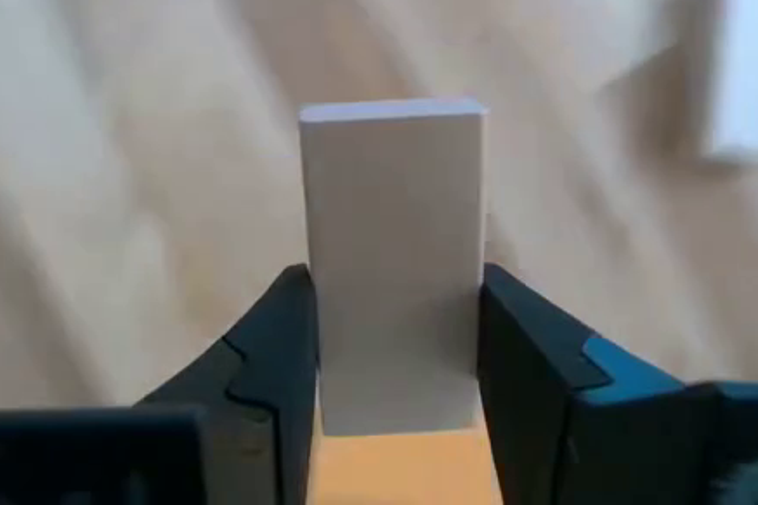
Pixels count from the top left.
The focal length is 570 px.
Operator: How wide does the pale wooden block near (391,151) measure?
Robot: about 29 mm
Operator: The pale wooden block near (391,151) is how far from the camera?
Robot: about 91 mm
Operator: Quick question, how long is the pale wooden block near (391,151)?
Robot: about 60 mm
